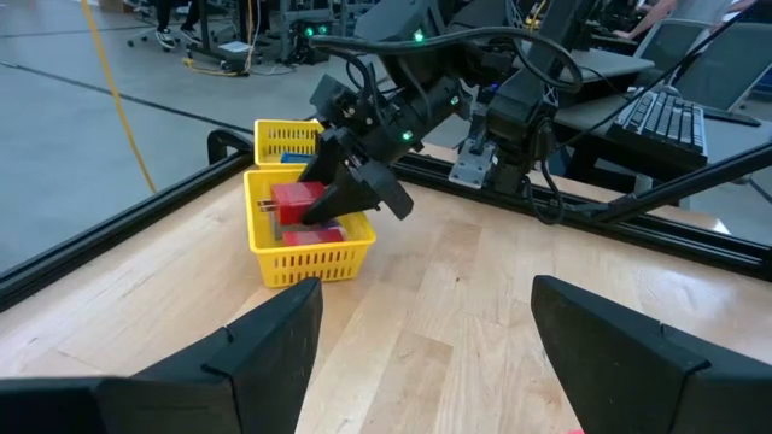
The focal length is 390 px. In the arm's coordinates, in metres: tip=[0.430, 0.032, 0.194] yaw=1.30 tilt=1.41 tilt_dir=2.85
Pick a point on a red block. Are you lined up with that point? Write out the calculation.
Red block: pixel (293, 197)
Where the gripper would land, going straight down: below the picture
Gap right in the picture ≈ -0.091 m
Gap up in the picture ≈ 0.268 m
Picture right, in the arm's axes = (cos(yaw), sin(yaw)) = (cos(1.30), sin(1.30)) = (0.267, 0.964)
Picture up, in the arm's axes = (-sin(yaw), cos(yaw)) = (-0.964, 0.267)
Move = gap right * picture right + gap up * picture up = -0.091 * (0.267, 0.964) + 0.268 * (-0.964, 0.267) = (-0.283, -0.016) m
Target = tip + move = (0.430, 0.032) + (-0.283, -0.016) = (0.147, 0.016) m
Distance to move = sqrt((-0.283)^2 + (-0.016)^2) = 0.283 m
Lined up (within 0.02 m)? 0.283 >= 0.02, so no
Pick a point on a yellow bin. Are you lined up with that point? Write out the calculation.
Yellow bin: pixel (328, 261)
Where the gripper would land, going straight down: below the picture
Gap right in the picture ≈ -0.045 m
Gap up in the picture ≈ 0.212 m
Picture right, in the arm's axes = (cos(yaw), sin(yaw)) = (cos(1.30), sin(1.30)) = (0.267, 0.964)
Picture up, in the arm's axes = (-sin(yaw), cos(yaw)) = (-0.964, 0.267)
Move = gap right * picture right + gap up * picture up = -0.045 * (0.267, 0.964) + 0.212 * (-0.964, 0.267) = (-0.216, 0.013) m
Target = tip + move = (0.430, 0.032) + (-0.216, 0.013) = (0.214, 0.045) m
Distance to move = sqrt((-0.216)^2 + 0.013^2) = 0.216 m
Lined up (within 0.02 m)? 0.216 >= 0.02, so no
